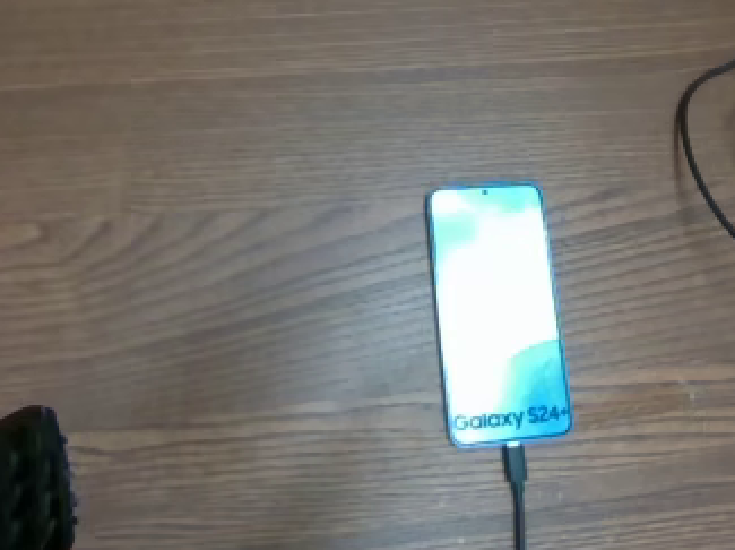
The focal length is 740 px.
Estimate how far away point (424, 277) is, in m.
0.46
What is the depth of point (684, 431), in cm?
45.9
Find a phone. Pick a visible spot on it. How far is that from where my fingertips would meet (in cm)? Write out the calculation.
Where the fingertips would meet: at (415, 447), depth ≈ 9.5 cm
Phone: at (503, 358), depth ≈ 44.7 cm
Ahead = object depth − fingertip depth = 44.7 − 9.5 = 35.2 cm
Right of the fingertips ≈ 5.0 cm
Down from the fingertips ≈ 7.1 cm
Total distance = √(ahead² + right² + down²) = √(35.2² + 5.0² + 7.1²) = 36.3 cm
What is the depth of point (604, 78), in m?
0.52
